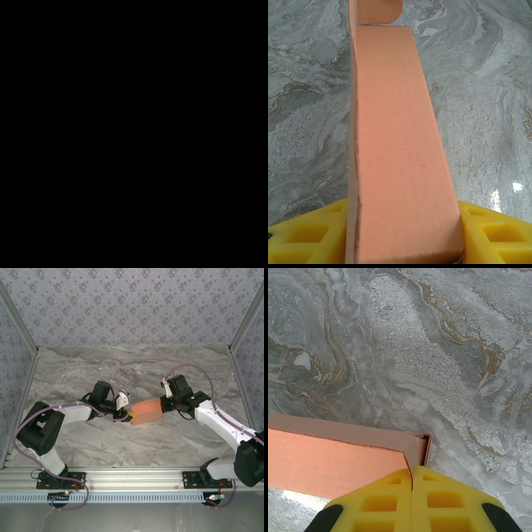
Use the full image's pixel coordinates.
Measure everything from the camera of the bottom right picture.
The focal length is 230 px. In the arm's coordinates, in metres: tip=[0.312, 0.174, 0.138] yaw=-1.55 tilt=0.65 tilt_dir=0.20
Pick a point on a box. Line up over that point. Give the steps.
Box: pixel (311, 457)
Spot straight below the gripper: (428, 456)
Offset right in the picture ≈ -0.051 m
Offset up in the picture ≈ 0.009 m
Picture right, in the arm's axes = (cos(yaw), sin(yaw)) = (cos(-1.55), sin(-1.55)) = (0.021, -1.000)
Picture up, in the arm's axes = (-sin(yaw), cos(yaw)) = (1.000, 0.021)
Move = offset right × picture right + offset up × picture up = -0.051 × (0.021, -1.000) + 0.009 × (1.000, 0.021) = (0.008, 0.051) m
New position = tip + move = (0.312, 0.174) + (0.008, 0.051) = (0.320, 0.225) m
Length of the move = √(0.008² + 0.051²) = 0.052 m
Lined up before moving (within 0.02 m)? 0.052 ≥ 0.02, so no
